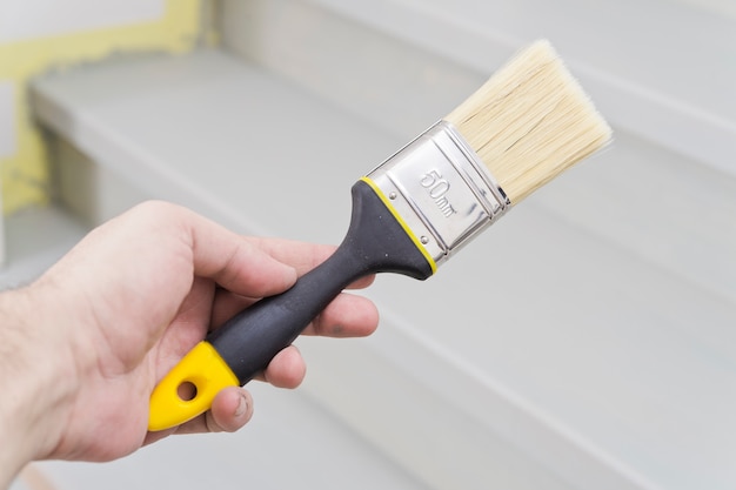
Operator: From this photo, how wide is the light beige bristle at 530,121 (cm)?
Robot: ~5.2 centimeters
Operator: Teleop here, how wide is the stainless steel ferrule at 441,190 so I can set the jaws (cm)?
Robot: ~4.9 centimeters
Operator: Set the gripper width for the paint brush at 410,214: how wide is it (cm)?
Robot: ~5.1 centimeters
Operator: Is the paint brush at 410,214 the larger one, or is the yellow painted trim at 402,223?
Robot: The paint brush
